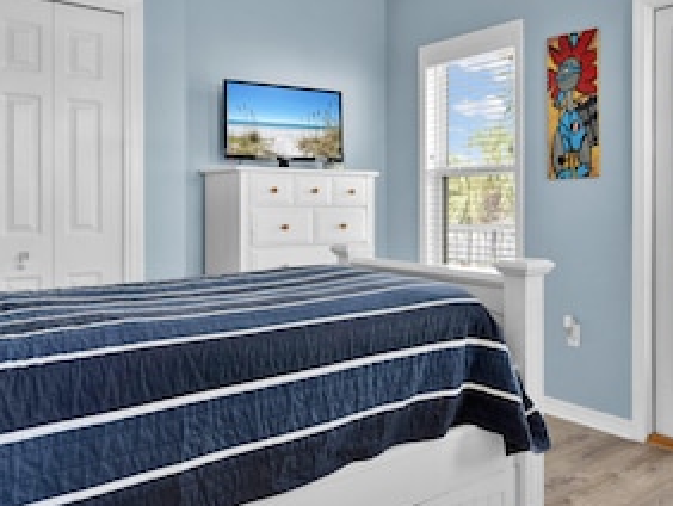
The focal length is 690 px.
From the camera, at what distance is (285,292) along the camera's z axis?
2091 mm

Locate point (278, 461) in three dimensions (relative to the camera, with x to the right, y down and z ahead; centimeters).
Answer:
(-12, 47, 161)

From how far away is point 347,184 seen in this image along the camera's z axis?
4.09 meters

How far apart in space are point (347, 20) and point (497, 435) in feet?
11.0

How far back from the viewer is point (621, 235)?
10.5 feet

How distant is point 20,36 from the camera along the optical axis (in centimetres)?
323

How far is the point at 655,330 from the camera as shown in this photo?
3.10m

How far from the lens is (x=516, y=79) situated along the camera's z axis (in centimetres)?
374

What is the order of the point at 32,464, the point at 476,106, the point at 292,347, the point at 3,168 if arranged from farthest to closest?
the point at 476,106, the point at 3,168, the point at 292,347, the point at 32,464

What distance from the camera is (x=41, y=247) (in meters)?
3.32

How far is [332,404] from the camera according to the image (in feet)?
5.64

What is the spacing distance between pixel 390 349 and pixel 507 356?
40 centimetres

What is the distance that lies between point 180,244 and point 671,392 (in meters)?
2.53

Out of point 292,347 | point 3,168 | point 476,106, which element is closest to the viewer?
point 292,347

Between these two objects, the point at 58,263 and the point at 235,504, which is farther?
the point at 58,263

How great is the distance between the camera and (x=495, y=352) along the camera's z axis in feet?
6.56

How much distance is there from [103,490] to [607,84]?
2.85 m

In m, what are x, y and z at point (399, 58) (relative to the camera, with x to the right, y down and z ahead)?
(0.45, -1.33, 4.67)

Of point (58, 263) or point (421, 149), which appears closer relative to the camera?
point (58, 263)

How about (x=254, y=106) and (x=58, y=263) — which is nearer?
(x=58, y=263)

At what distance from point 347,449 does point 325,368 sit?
207mm

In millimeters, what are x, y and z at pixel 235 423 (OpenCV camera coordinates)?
(-207, 367, 1567)

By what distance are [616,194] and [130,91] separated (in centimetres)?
241
